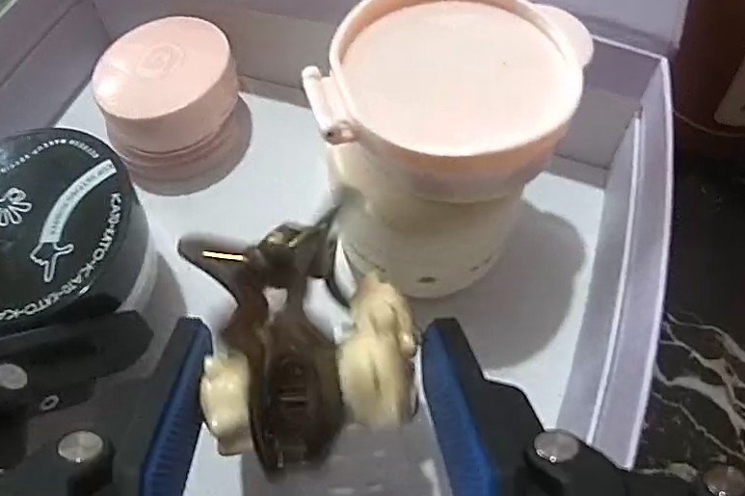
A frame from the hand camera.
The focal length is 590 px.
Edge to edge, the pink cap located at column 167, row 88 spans 47 mm.
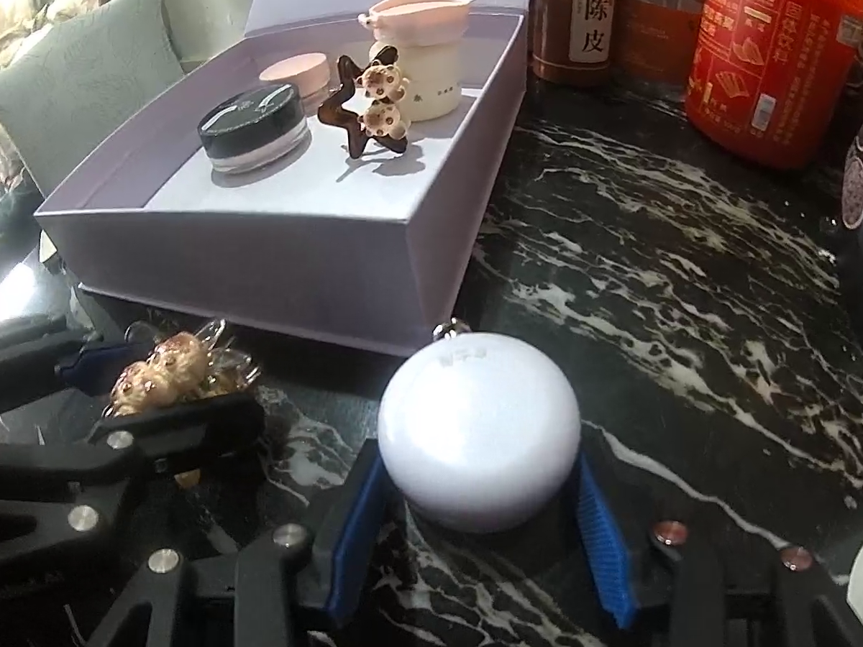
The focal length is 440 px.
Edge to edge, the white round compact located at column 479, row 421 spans 48 mm.
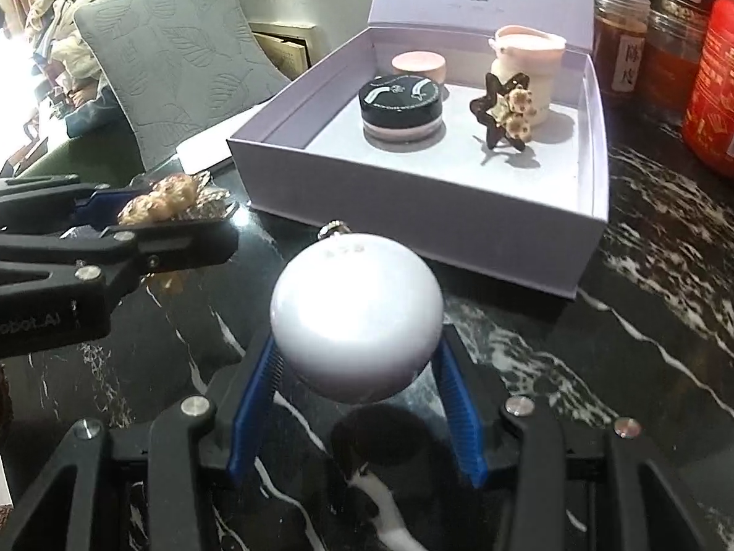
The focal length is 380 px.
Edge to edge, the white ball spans 47 mm.
